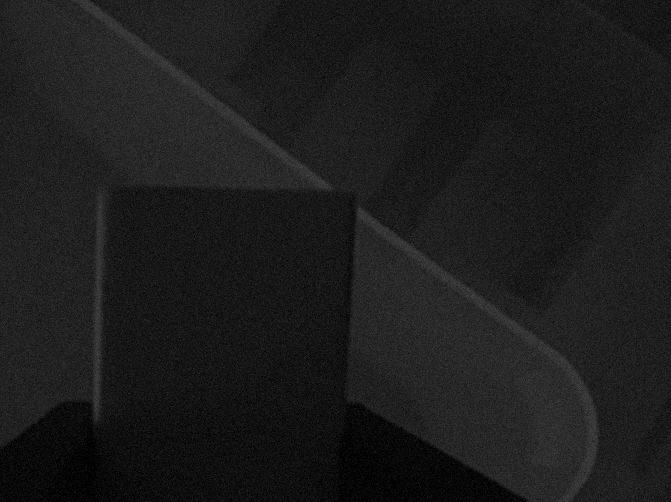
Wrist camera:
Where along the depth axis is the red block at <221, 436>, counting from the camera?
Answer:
93 mm
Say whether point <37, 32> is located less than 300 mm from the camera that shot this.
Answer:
yes
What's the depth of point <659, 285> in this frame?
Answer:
265 mm
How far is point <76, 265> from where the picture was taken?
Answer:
226 mm
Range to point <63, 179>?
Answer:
230 mm
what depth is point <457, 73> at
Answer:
257 mm
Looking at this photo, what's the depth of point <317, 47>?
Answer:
258 mm
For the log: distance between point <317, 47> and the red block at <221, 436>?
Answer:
183 mm
